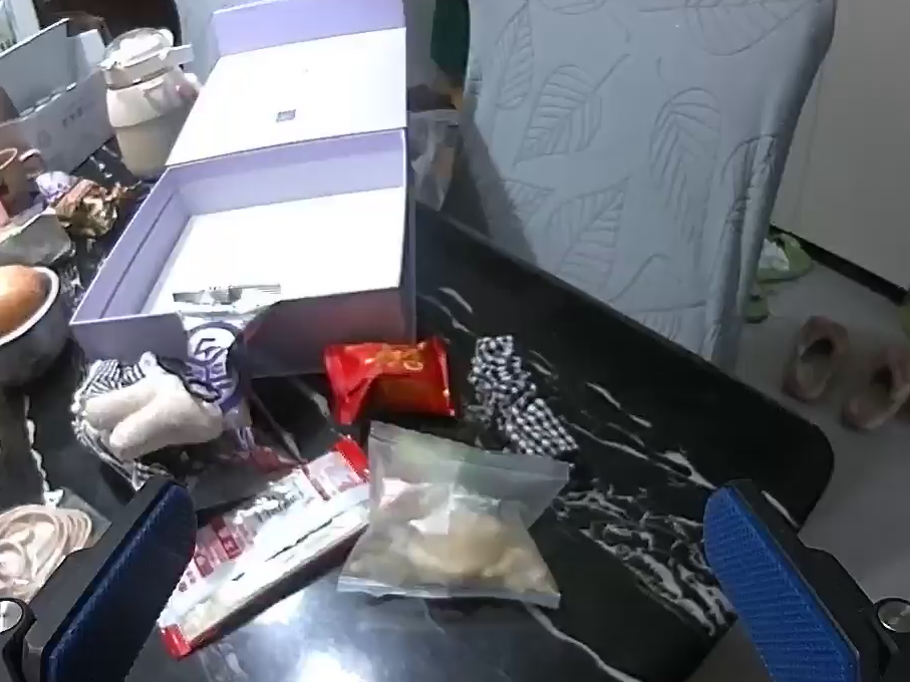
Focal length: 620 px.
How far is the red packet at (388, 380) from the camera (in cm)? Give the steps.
Real size ≈ 6.5 cm
Edges: (330, 385), (447, 376)
Apparent size = √((447 - 330)² + (385 - 376)²) = 117 px
Distance = focal length · real size / apparent size = 620 · 6.5 / 117 = 34.4 cm
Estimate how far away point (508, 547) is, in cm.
24.3
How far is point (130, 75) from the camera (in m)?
0.55
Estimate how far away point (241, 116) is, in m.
0.55
